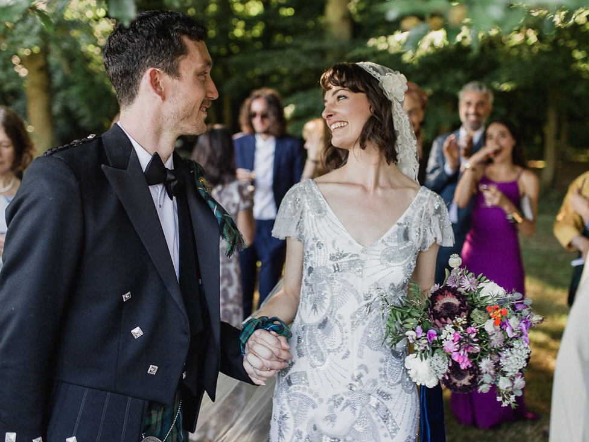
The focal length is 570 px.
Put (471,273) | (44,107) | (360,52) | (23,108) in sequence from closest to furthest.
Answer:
(471,273), (44,107), (360,52), (23,108)

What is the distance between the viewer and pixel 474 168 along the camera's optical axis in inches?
182

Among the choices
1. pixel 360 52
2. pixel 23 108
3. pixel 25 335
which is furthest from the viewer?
pixel 23 108

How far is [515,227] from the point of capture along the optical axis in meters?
4.72

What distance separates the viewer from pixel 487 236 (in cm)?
469

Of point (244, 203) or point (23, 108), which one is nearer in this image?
point (244, 203)

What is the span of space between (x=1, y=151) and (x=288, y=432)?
2.36 m

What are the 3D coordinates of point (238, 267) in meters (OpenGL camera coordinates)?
(-0.47, -0.40, -4.85)

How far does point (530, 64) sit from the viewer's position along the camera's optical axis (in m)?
12.0

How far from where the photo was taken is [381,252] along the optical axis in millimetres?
2367

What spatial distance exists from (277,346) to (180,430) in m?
0.46

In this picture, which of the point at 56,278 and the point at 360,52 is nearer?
the point at 56,278

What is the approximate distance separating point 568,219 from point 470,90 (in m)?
1.45

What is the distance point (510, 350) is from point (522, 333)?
8 cm

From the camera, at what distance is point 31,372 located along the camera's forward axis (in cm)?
154

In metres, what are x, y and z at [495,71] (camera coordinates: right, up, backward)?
(4.51, 3.36, -12.66)

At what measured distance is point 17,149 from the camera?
3505 millimetres

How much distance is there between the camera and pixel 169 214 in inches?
78.4

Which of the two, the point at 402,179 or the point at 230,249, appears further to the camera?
the point at 402,179

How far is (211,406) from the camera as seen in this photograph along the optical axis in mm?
2809

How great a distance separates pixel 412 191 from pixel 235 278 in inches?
98.6

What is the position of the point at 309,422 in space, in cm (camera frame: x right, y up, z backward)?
(6, -83, -234)

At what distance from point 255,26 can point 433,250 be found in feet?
45.8
